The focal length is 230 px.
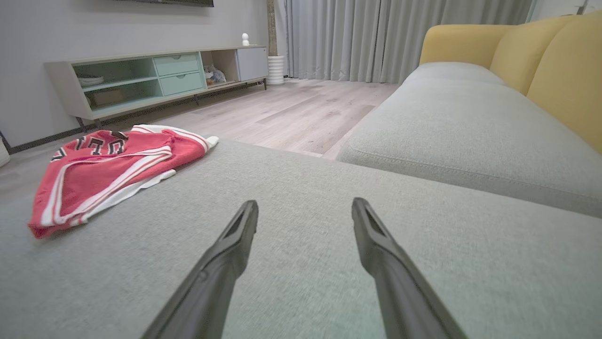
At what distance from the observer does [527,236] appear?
218 millimetres

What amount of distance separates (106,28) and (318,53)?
2.711m

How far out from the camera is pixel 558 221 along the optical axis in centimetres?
23.9

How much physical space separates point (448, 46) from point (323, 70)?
191.9 cm

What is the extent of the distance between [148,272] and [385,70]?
12.373ft

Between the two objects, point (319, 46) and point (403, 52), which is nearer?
point (403, 52)

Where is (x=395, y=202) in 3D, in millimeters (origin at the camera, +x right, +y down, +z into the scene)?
(108, 16, 267)

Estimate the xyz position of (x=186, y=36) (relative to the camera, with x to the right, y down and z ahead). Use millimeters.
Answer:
(-1159, -1537, 2288)

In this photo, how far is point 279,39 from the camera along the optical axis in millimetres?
3462

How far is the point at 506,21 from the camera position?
2.461m

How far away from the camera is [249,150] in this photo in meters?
0.438

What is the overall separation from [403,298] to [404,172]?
0.457 meters

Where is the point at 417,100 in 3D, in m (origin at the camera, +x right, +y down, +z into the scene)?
(0.391, -0.300, 0.778)

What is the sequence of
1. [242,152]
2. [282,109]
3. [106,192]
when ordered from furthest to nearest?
[282,109], [242,152], [106,192]

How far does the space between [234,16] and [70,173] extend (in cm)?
320.3

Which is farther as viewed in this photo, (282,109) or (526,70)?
(282,109)

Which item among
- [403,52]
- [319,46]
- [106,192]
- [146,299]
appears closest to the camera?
[146,299]

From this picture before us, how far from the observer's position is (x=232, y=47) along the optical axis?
94.45 inches

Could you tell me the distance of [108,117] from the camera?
1.792 metres

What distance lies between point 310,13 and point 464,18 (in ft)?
6.618

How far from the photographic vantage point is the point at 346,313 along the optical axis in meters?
0.159

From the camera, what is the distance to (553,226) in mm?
233

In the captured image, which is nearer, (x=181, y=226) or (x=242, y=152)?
(x=181, y=226)
